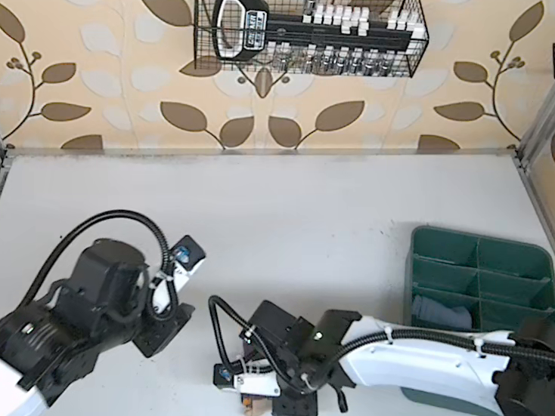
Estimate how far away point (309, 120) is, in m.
1.197
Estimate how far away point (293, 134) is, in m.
1.232
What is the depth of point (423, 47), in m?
0.850
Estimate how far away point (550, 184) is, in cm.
120.4
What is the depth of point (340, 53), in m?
0.882
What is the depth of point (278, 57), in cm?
88.4
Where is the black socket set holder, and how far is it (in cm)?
(324, 36), 84.3 cm
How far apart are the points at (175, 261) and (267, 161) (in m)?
0.634
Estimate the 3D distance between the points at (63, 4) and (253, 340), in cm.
69.0
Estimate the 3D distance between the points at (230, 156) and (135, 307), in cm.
66.3
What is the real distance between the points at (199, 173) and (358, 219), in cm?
35.1
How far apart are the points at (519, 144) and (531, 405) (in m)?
0.942
